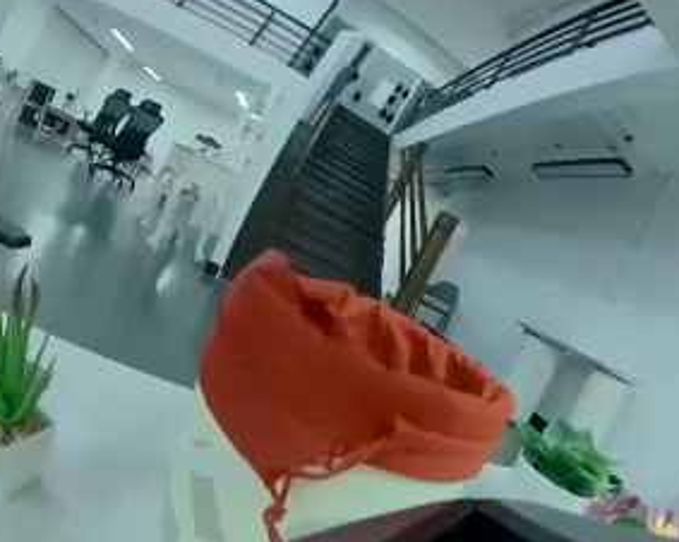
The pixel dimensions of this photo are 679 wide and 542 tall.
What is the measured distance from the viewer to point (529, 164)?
3.522m

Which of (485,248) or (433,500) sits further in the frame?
(485,248)

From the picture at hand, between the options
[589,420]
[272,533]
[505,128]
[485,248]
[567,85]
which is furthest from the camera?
[485,248]

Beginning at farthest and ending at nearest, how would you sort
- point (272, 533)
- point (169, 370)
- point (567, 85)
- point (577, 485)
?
point (567, 85), point (169, 370), point (577, 485), point (272, 533)

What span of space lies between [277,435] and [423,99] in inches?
260.04

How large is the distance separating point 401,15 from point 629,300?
5.476m

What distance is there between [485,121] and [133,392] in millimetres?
3477

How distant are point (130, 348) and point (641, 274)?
313.6 centimetres

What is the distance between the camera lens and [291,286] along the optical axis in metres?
0.181

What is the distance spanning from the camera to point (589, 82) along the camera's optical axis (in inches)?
71.79

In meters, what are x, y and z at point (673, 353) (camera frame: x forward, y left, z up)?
(1.633, -2.112, -0.499)

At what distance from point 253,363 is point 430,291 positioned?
163.32 inches

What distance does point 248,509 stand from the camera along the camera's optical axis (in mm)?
144

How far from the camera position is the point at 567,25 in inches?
103.97

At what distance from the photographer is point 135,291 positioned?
6.489 feet

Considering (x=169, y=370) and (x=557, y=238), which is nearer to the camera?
(x=169, y=370)

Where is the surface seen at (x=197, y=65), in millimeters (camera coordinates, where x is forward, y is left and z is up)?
(4941, 2056, 2782)

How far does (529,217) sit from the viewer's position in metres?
3.518

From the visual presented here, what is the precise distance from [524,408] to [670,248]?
1678mm

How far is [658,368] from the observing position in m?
1.688

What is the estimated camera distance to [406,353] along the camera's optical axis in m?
0.287

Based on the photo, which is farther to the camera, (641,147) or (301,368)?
(641,147)

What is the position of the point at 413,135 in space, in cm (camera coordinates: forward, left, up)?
(492.7, -94.7, 190.5)
